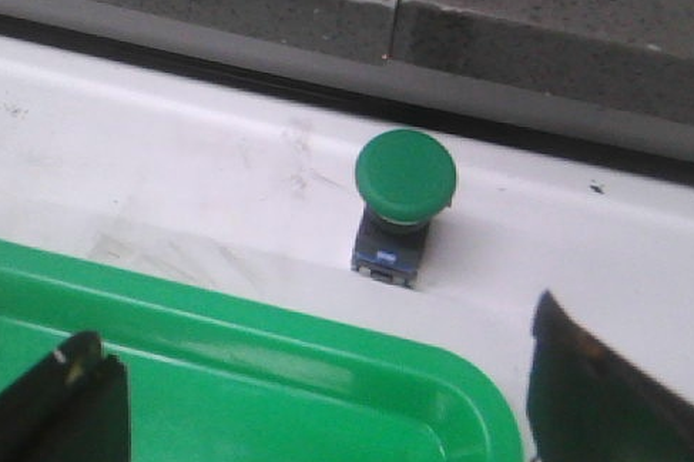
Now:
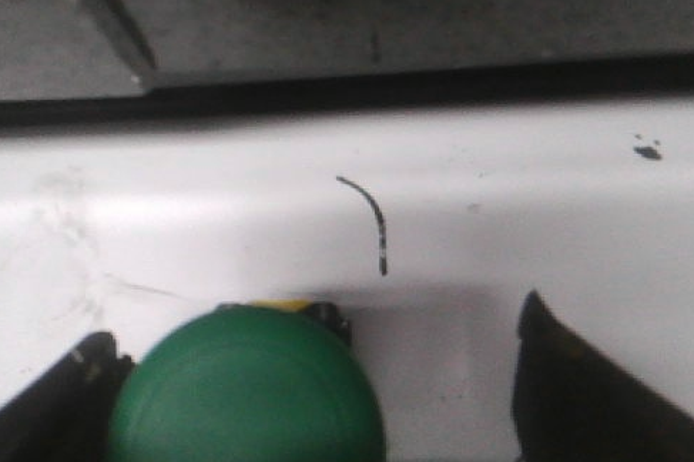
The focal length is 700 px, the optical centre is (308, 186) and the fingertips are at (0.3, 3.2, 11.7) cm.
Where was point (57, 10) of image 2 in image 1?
[384, 14]
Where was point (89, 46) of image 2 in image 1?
[382, 32]
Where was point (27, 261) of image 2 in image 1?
[274, 152]
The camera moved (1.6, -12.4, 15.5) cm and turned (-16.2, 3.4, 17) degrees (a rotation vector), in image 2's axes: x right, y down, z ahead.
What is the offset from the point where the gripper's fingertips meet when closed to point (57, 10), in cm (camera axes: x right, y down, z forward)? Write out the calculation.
Match in image 1: (384, 14)
Lens distortion: small
Corrected for the turn = (384, 14) rotated by (16.2, -3.4, -17) degrees = (258, -225)
Shift in y = -225 - 10 = -235 px
Pixels from centre = -225 - 186 = -411 px
Depth = (focal length * move down - pixels from centre * move ahead) / shift = (700 * (-12.4) - (-411) * 15.5) / (-235) = (-8680 - (-6370.5)) / (-235) = -2309.5 / (-235) = 9.8 cm
Right of the camera = (x - centre x) * depth / focal length = (57 - 308) * 9.8 / 700 = -3.5 cm
Down from the camera = (y - centre y) * depth / focal length = (10 - 186) * 9.8 / 700 = -2.5 cm
From the fingertips = (right, down, depth) - fingertips = (-3.5, -2.5, 9.8) - (0.3, 3.2, 11.7) = (-3.8, -5.7, -1.9) cm
Would closing now pinch that exact spot? no
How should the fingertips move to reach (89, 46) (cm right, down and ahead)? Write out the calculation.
Match in image 1: (382, 32)
Lens distortion: small
Corrected for the turn = (382, 32) rotated by (16.2, -3.4, -17) degrees = (261, -203)
Shift in y = -203 - 46 = -249 px
Pixels from centre = -203 - 186 = -389 px
Depth = (focal length * move down - pixels from centre * move ahead) / shift = (700 * (-12.4) - (-389) * 15.5) / (-249) = (-8680 - (-6029.5)) / (-249) = -2650.5 / (-249) = 10.6 cm
Right of the camera = (x - centre x) * depth / focal length = (89 - 308) * 10.6 / 700 = -3.3 cm
Down from the camera = (y - centre y) * depth / focal length = (46 - 186) * 10.6 / 700 = -2.1 cm
From the fingertips = (right, down, depth) - fingertips = (-3.3, -2.1, 10.6) - (0.3, 3.2, 11.7) = (-3.6, -5.3, -1.1) cm
Would closing now pinch that exact spot? no
